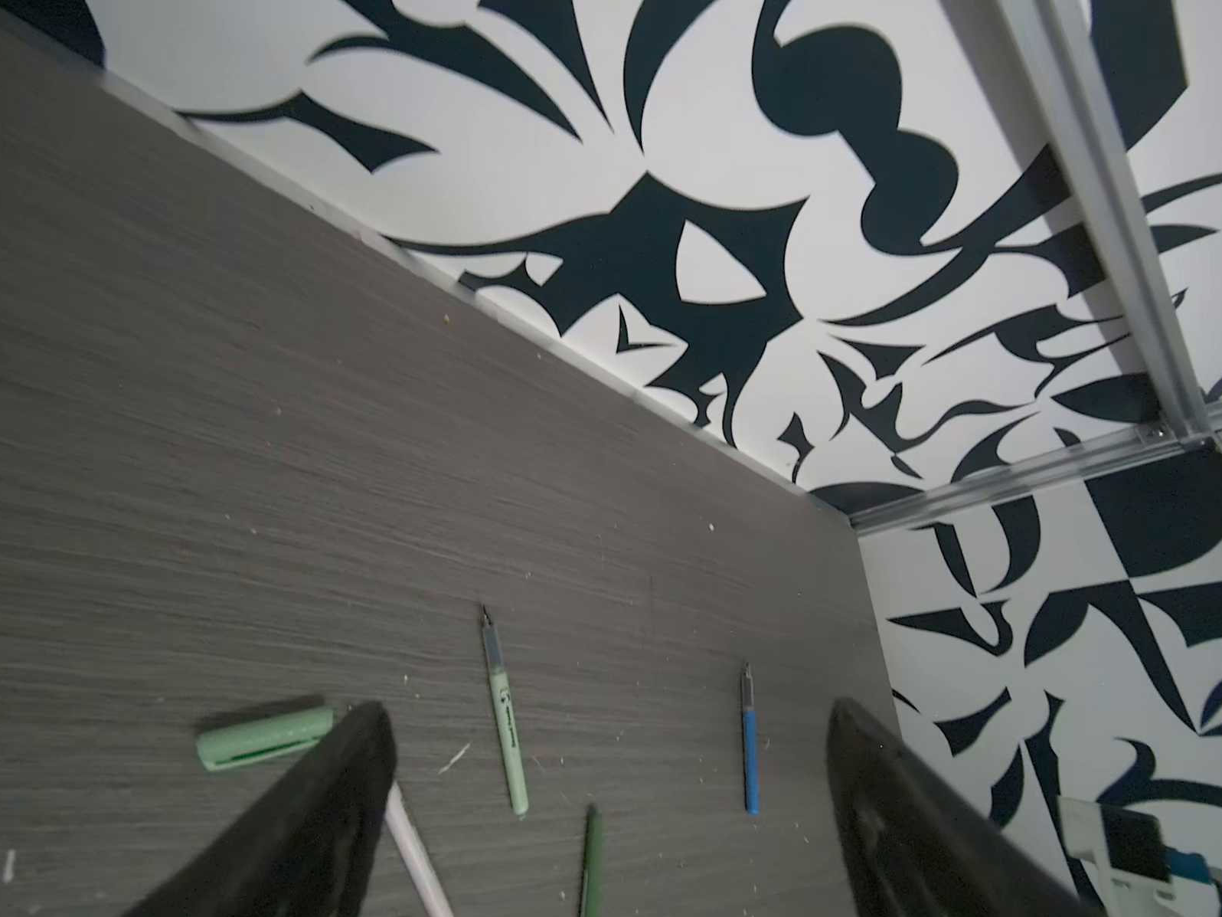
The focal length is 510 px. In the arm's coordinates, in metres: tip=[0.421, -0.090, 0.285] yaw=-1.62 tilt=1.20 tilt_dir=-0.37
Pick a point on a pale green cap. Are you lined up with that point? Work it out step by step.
Pale green cap: at (266, 732)
Spot straight below the gripper: (265, 798)
Offset right in the picture ~ -0.010 m
Offset up in the picture ~ 0.025 m
Picture right, in the arm's axes = (cos(yaw), sin(yaw)) = (cos(-1.62), sin(-1.62)) = (-0.049, -0.999)
Picture up, in the arm's axes = (-sin(yaw), cos(yaw)) = (0.999, -0.049)
Move = offset right * picture right + offset up * picture up = -0.010 * (-0.049, -0.999) + 0.025 * (0.999, -0.049) = (0.025, 0.009) m
Target = tip + move = (0.421, -0.090) + (0.025, 0.009) = (0.446, -0.081) m
Length of the move = sqrt(0.025**2 + 0.009**2) = 0.027 m
Lined up (within 0.02 m)? 0.027 >= 0.02, so no
